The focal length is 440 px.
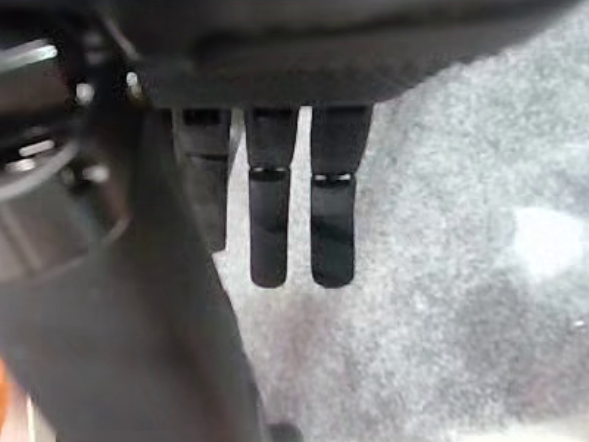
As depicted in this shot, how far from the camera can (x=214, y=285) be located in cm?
6.9

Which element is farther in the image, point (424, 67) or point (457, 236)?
point (457, 236)

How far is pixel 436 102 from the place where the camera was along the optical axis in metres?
0.462

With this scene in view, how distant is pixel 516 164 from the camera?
424 millimetres

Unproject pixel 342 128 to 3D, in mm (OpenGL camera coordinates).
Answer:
(13, 27, -133)

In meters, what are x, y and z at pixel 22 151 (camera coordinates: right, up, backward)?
(-0.034, 0.009, -0.052)

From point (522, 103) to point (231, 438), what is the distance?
427mm

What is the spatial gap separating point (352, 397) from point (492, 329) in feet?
0.517

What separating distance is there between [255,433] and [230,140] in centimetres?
9.1

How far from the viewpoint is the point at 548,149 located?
0.412 meters

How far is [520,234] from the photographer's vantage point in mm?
417

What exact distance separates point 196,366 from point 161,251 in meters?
0.021

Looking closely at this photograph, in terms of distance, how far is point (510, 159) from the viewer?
0.426 metres

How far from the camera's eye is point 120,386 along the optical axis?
6.2 centimetres

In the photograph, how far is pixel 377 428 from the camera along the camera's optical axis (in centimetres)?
46.8

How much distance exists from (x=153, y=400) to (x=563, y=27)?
1.525 feet

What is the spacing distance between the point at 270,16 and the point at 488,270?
424mm

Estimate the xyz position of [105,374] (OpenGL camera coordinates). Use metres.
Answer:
(-0.027, -0.022, -0.060)

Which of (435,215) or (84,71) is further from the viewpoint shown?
(435,215)

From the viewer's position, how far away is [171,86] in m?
0.057
